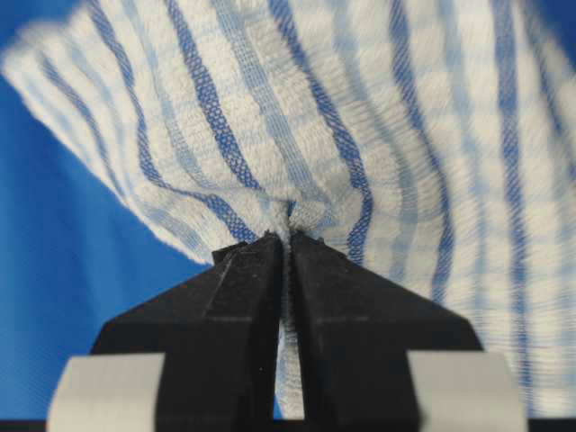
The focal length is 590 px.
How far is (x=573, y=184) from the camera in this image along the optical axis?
0.177 m

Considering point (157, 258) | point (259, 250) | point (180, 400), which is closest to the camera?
point (180, 400)

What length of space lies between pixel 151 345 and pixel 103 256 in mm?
130

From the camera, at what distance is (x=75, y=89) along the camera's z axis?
0.601 ft

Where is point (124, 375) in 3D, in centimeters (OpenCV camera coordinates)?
(-2.1, 2.0, 7.7)

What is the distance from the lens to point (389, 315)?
0.090m

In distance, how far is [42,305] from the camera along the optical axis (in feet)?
0.668

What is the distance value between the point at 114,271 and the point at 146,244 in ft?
0.048

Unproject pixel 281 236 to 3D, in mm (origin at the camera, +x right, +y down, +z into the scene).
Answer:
(-1, 3, 144)

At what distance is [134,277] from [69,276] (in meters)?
0.023

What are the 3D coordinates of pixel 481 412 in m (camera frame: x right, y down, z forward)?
(0.023, 0.022, 0.069)

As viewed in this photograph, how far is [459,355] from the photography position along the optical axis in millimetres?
78

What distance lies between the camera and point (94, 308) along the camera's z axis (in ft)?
0.665

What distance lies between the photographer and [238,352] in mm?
82

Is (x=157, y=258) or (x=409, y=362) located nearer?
(x=409, y=362)

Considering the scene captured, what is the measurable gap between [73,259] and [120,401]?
0.139m

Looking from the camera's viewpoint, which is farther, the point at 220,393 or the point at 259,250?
the point at 259,250

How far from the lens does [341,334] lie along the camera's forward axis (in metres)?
0.083

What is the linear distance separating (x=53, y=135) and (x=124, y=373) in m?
0.149

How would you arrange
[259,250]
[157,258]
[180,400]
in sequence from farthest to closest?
[157,258], [259,250], [180,400]

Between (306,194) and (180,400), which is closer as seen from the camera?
(180,400)

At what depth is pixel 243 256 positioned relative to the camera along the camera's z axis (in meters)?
0.127
